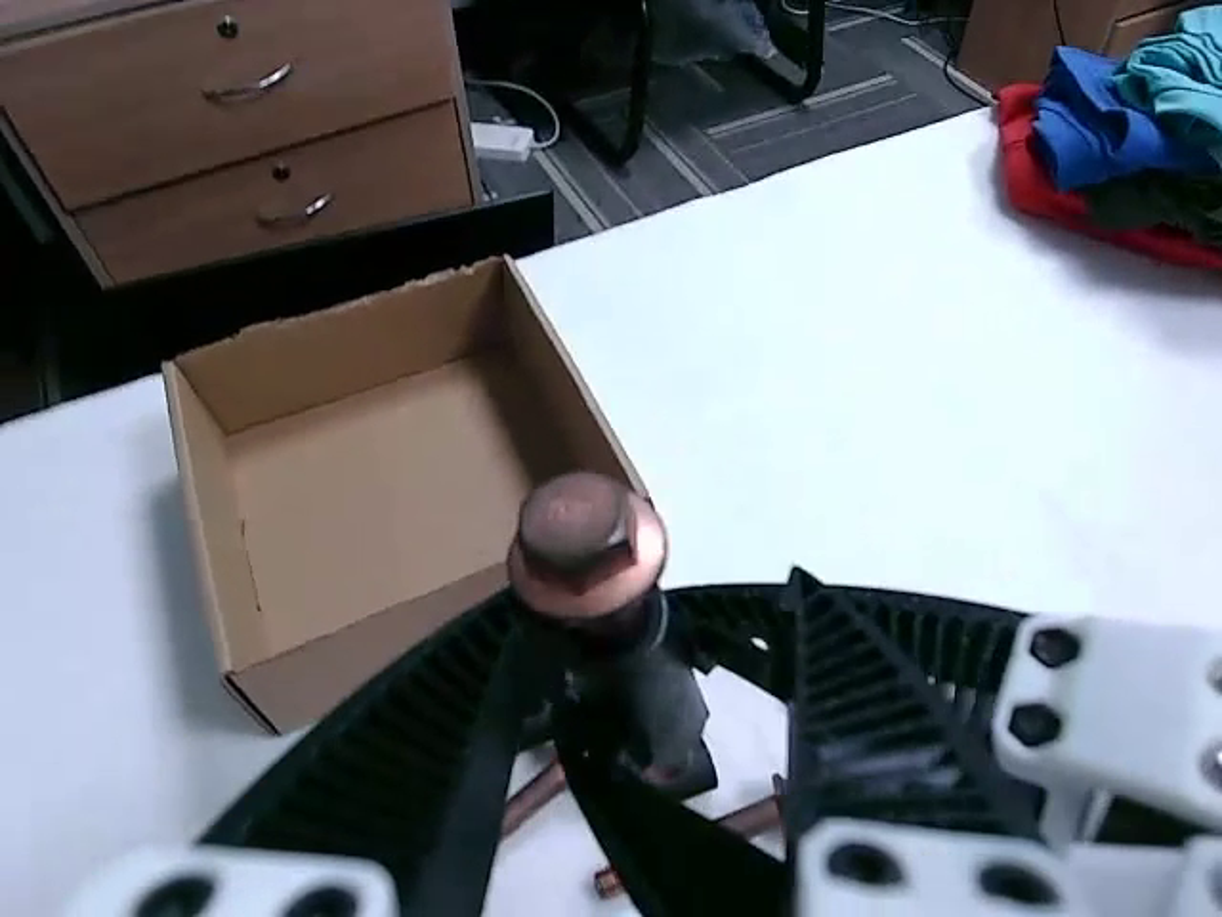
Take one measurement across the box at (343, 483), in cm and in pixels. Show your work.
True size ~ 15.9 cm
Endpoints: (198, 565), (570, 357)
Size in pixels = sqrt((570 - 198)**2 + (565 - 357)**2) = 426 px
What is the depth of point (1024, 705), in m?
0.103
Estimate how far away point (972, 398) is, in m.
0.402
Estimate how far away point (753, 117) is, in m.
1.875
